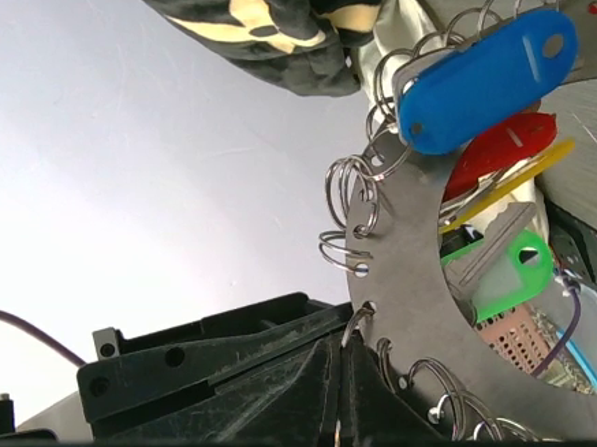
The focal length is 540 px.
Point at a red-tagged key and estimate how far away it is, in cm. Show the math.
Location: (525, 133)
Opposite edges: (451, 175), (555, 118)
Span in pixels = √((555 − 451)² + (175 − 118)²) = 119 px
True span ≈ 3.3 cm
Depth = focal length × true span ÷ span in pixels = 540 × 3.3 ÷ 119 = 15.0 cm
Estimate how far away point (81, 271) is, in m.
0.805
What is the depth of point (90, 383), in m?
0.205
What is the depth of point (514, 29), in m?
0.128
